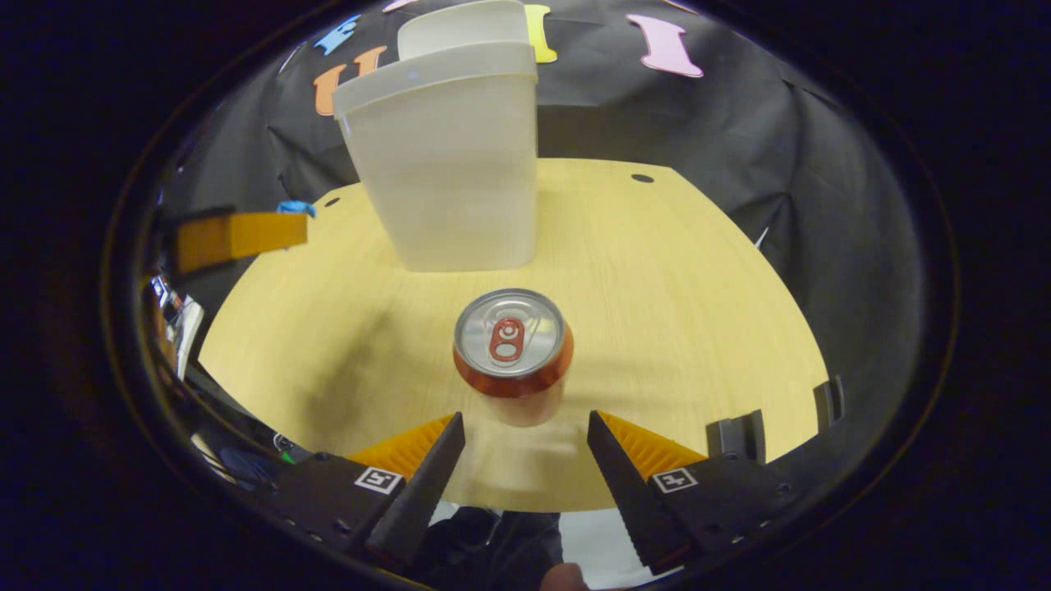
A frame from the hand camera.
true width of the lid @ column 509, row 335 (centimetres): 5.3
